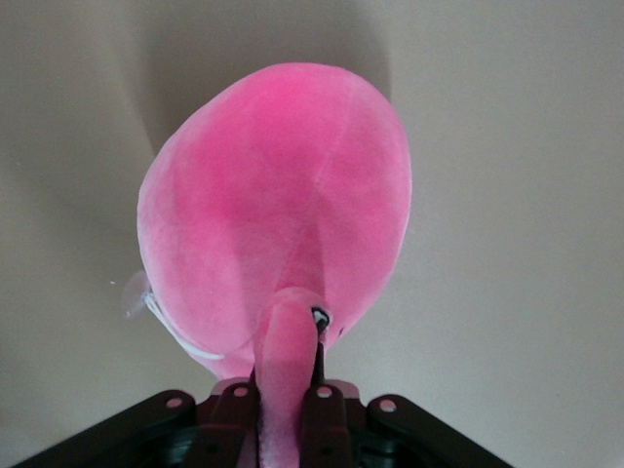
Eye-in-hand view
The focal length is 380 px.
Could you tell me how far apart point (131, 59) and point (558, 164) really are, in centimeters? 26.7 centimeters
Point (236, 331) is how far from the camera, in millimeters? 149 millimeters
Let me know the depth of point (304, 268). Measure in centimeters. 14.0 centimeters
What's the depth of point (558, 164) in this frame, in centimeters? 23.7 centimeters
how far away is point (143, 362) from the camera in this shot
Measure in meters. 0.392 meters
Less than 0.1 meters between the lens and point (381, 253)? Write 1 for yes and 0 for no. 0
